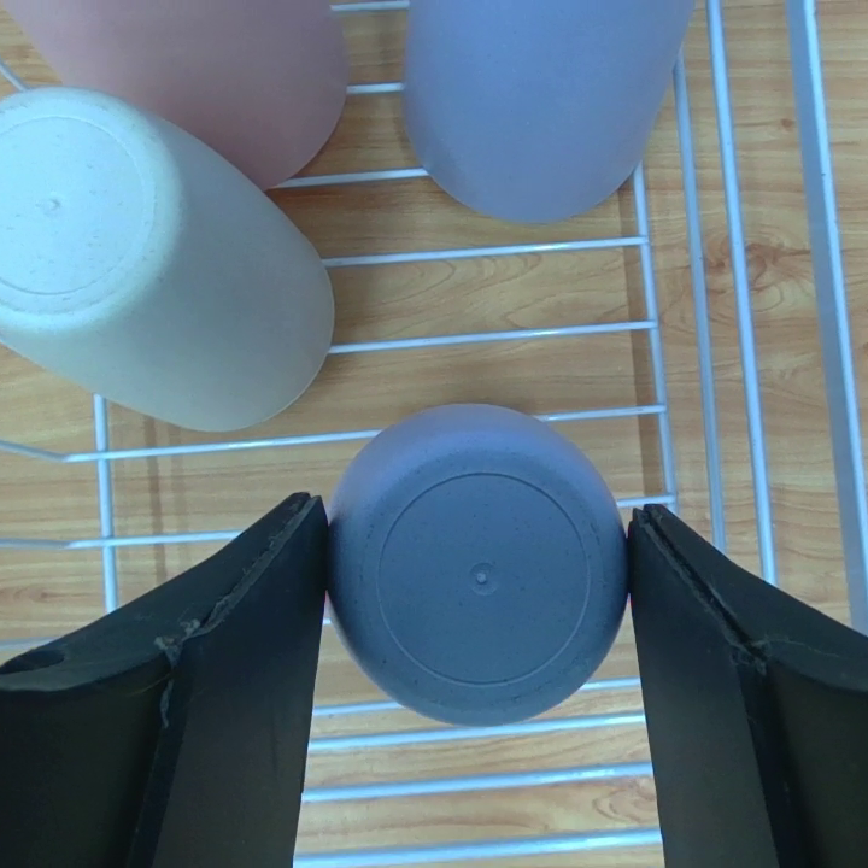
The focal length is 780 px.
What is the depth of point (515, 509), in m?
0.137
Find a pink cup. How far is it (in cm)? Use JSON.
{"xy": [193, 63], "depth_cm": 19.5}
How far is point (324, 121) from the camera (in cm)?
25.6
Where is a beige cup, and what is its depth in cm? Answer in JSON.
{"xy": [112, 254], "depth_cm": 15.6}
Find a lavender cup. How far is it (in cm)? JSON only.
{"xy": [480, 564], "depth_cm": 13.6}
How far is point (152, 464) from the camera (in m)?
0.280
